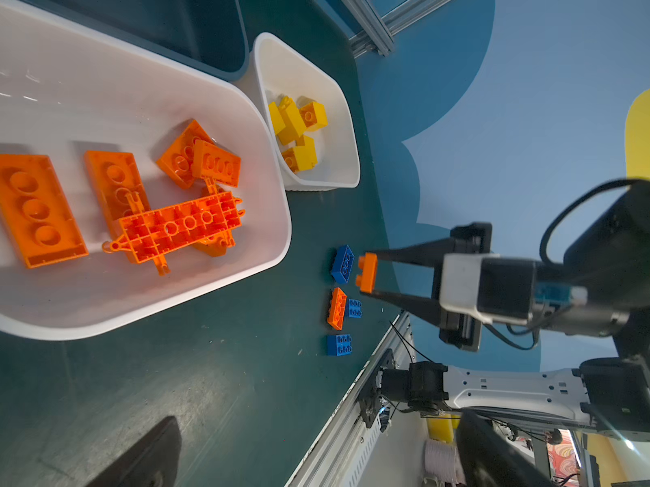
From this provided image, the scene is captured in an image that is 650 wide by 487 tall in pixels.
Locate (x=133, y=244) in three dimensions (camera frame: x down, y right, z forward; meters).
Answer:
(0.001, -0.141, 0.198)

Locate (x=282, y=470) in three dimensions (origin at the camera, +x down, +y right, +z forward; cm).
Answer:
(26.7, -5.3, 32.2)

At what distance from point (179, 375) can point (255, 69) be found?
290mm

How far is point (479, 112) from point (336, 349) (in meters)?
0.625

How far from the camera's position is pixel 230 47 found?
0.950 ft

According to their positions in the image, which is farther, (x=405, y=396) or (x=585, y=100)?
(x=585, y=100)

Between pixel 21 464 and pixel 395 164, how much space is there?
815mm

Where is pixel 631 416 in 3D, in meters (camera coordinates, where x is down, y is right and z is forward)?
(0.214, 0.407, 0.356)

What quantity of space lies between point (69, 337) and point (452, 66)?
0.838 m

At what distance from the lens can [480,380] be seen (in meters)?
0.470

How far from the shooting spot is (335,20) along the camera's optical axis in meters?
0.671

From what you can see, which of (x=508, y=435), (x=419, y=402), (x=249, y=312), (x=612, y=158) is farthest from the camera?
(x=508, y=435)

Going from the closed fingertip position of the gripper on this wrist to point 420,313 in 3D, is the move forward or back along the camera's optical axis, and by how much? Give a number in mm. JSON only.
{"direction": "forward", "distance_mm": 154}

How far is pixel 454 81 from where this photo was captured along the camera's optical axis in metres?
0.703

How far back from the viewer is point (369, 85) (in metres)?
0.786

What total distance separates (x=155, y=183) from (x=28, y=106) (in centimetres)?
8.4

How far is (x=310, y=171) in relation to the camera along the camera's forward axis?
47.9 centimetres

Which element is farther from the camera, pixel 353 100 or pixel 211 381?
pixel 353 100

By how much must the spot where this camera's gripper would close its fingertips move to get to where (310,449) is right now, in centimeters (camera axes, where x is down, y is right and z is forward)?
(21.9, -1.7, 28.3)

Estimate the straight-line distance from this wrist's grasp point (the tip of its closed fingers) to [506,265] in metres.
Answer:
0.186

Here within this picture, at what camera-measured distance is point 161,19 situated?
10.99 inches

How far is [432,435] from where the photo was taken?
0.835m

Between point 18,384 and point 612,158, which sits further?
point 612,158

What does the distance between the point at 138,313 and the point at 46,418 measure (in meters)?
0.091

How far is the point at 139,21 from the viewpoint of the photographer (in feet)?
0.855

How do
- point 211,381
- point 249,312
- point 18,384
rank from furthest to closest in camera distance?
point 249,312 > point 211,381 > point 18,384

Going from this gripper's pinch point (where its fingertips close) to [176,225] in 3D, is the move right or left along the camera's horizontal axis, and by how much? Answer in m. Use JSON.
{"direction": "left", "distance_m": 0.115}
